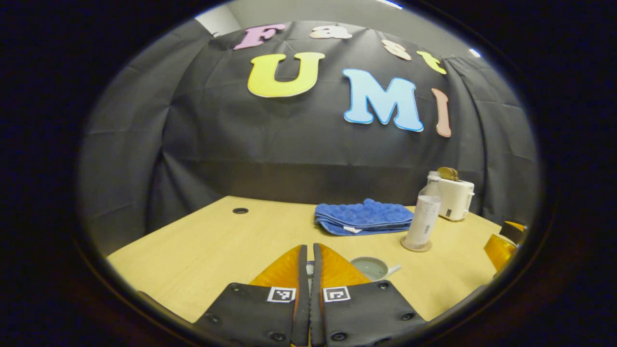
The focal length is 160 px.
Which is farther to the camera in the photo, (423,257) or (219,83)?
(219,83)

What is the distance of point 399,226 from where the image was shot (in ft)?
1.280

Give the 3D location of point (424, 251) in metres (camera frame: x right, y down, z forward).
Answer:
(0.287, 0.207, 0.256)

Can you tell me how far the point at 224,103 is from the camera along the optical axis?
21.53 inches

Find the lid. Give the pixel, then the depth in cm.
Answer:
(309, 269), 9.3 cm

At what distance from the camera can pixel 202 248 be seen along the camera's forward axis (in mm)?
250

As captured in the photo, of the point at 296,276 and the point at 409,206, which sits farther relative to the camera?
the point at 409,206

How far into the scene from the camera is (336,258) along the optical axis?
106 mm

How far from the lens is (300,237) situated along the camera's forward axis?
1.230 ft

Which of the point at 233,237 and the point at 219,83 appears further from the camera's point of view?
the point at 219,83

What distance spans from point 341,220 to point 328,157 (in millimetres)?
282

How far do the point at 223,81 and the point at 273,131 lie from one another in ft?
1.403

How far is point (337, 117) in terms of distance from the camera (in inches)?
22.64

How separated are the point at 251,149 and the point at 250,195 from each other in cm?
22.3

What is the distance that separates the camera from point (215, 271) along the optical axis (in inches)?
7.55

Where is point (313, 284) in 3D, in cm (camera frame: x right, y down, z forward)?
(0.3, 7.2, 7.1)

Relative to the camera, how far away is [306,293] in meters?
0.061

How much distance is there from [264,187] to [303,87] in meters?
0.501
